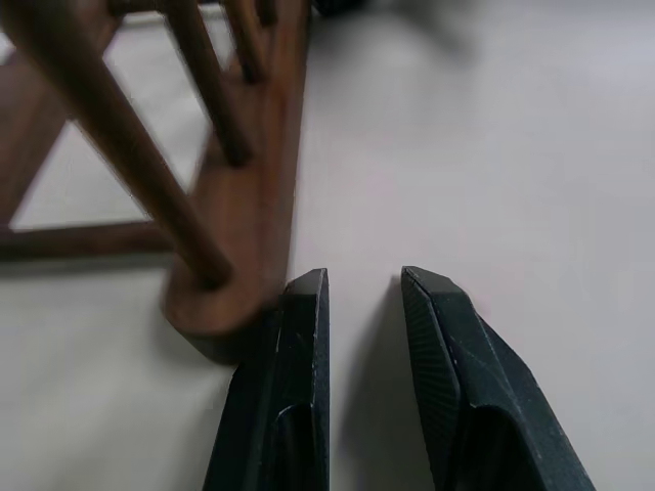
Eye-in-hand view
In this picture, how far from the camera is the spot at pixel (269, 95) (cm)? 12.3 cm
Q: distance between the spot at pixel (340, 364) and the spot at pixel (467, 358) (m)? 0.037 m
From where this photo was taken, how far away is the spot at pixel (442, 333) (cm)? 6.9 cm
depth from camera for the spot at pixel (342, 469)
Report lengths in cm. 8.1 cm
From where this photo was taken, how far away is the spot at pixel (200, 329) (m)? 0.079 m
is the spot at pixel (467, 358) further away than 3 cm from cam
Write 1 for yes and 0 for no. 1
